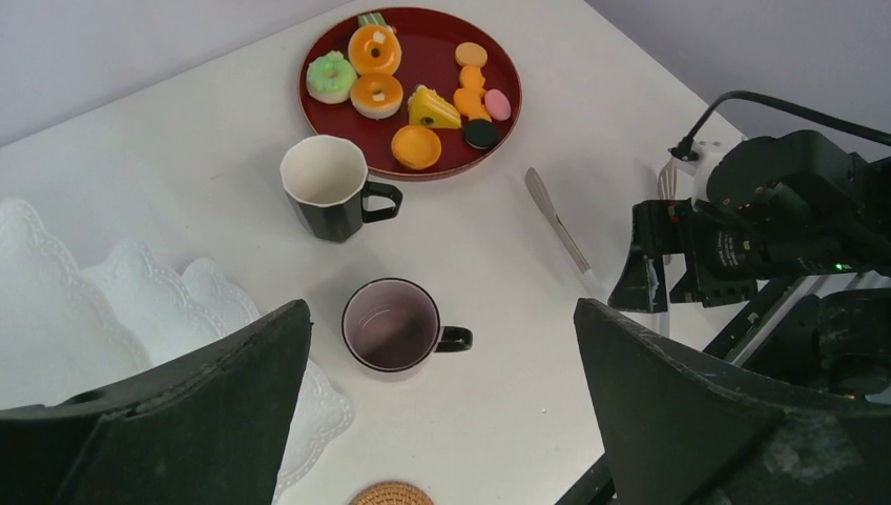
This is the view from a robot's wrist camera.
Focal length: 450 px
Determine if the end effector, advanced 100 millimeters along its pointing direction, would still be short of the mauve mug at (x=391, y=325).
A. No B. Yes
B.
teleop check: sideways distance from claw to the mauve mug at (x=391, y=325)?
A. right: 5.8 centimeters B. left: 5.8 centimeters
B.
